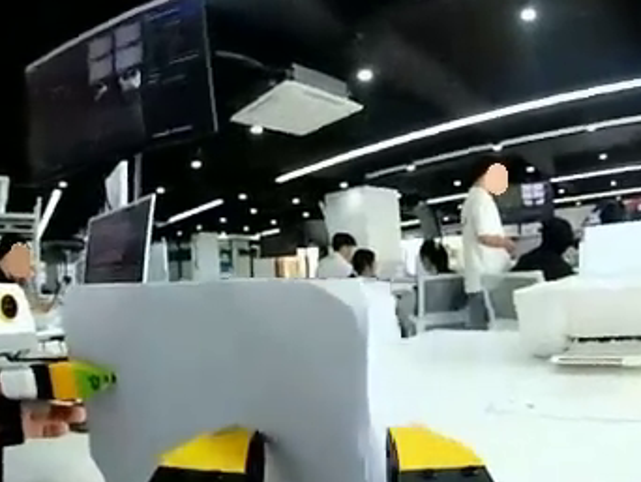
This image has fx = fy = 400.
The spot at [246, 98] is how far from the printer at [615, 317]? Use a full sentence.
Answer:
The distance of the printer at [615, 317] from the spot at [246, 98] is about 3.44 m.
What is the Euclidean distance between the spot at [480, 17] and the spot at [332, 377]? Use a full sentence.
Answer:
The real-world distance between the spot at [480, 17] and the spot at [332, 377] is approximately 3.36 m.
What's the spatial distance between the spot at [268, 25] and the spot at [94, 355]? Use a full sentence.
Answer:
The direct distance between the spot at [268, 25] and the spot at [94, 355] works out to 3.08 m.
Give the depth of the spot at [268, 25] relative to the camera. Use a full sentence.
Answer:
Relative to the camera, the spot at [268, 25] sits at a depth of 2.75 m.
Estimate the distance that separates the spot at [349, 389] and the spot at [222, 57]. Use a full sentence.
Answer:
Taking depth into account, the spot at [349, 389] and the spot at [222, 57] are 3.35 m apart.
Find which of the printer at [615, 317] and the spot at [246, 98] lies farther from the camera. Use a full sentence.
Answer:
Of the printer at [615, 317] and the spot at [246, 98], the one sitting further away is the spot at [246, 98].
